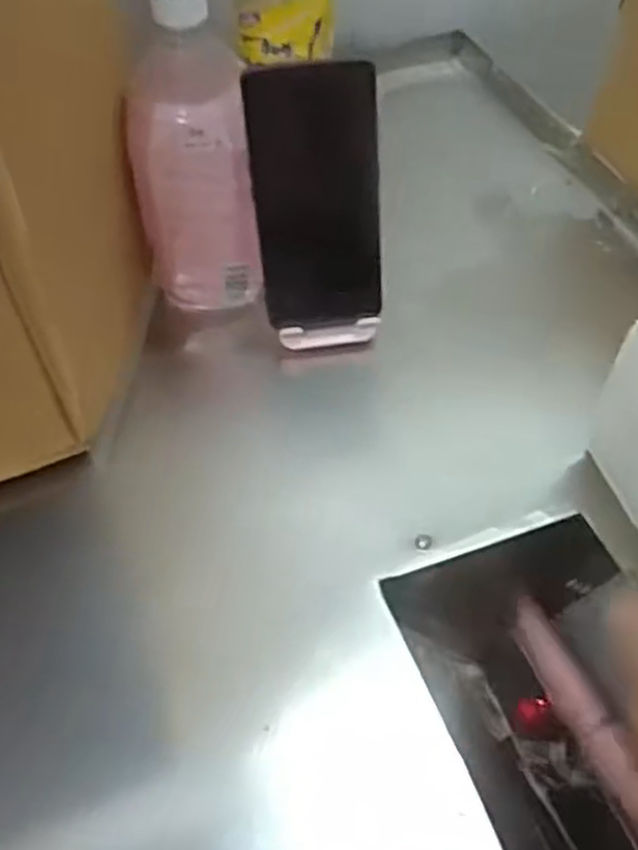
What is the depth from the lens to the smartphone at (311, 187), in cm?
48.0
